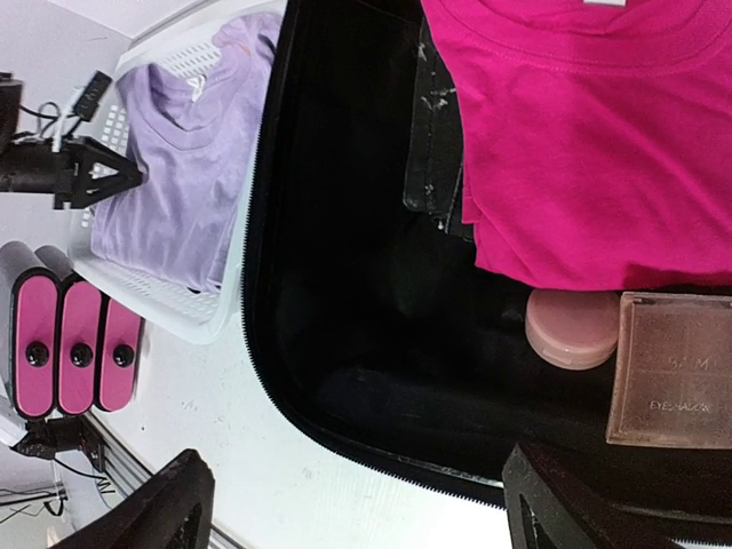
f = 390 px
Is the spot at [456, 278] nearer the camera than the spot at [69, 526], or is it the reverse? Closer: the spot at [456, 278]
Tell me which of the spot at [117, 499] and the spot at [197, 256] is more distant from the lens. That's the spot at [117, 499].
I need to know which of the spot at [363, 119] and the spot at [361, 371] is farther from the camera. The spot at [363, 119] sits farther back.
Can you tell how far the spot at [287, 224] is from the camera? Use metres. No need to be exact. The spot at [287, 224] sits about 0.23 meters away.
